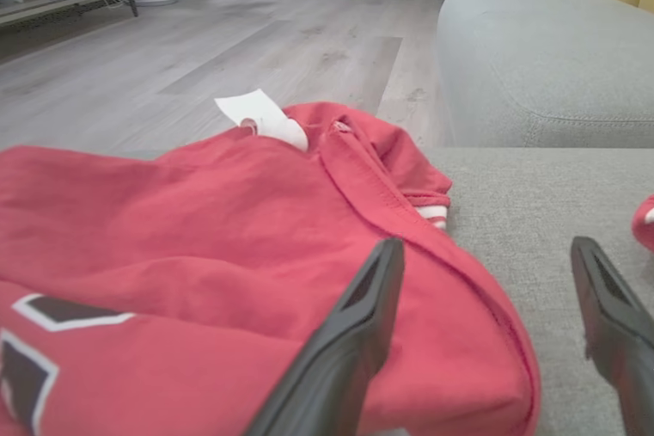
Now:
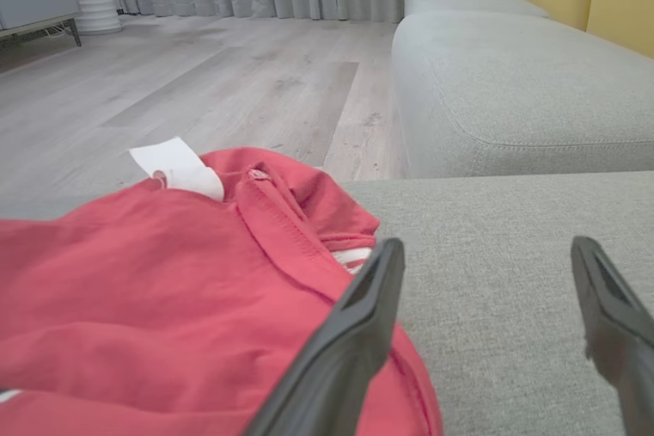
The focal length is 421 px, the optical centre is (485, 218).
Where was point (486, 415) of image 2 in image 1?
[573, 373]
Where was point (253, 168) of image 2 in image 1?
[336, 120]
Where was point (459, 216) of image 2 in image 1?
[526, 182]
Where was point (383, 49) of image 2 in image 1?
[427, 25]
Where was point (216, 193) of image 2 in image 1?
[301, 144]
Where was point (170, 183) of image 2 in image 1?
[260, 130]
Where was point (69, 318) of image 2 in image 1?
[170, 253]
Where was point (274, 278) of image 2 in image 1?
[360, 227]
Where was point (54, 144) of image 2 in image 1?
[115, 109]
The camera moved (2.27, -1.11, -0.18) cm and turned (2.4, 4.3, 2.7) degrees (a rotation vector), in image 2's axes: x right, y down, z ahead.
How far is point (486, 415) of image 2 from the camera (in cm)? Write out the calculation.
Same point in image 1: (573, 373)
Lens distortion: small
Without the rotation = (573, 373) rotated by (-2.4, -4.3, -2.7) degrees = (549, 387)
Disparity in x = 549 - 486 = 63 px
Pixels from centre = 549 - 485 = 64 px
Depth = (focal length * move right - pixels from centre * move ahead) / disparity = (421 * 2.27 - 64 * (-0.18)) / 63 = (955.67 - (-11.52)) / 63 = 967.19 / 63 = 15.4 cm
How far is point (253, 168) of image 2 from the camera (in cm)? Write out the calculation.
Same point in image 1: (336, 120)
Lens distortion: small
Without the rotation = (336, 120) rotated by (-2.4, -4.3, -2.7) degrees = (297, 144)
Disparity in x = 297 - 253 = 44 px
Pixels from centre = 297 - 485 = -188 px
Depth = (focal length * move right - pixels from centre * move ahead) / disparity = (421 * 2.27 - (-188) * (-0.18)) / 44 = (955.67 - 33.84) / 44 = 921.83 / 44 = 21.0 cm
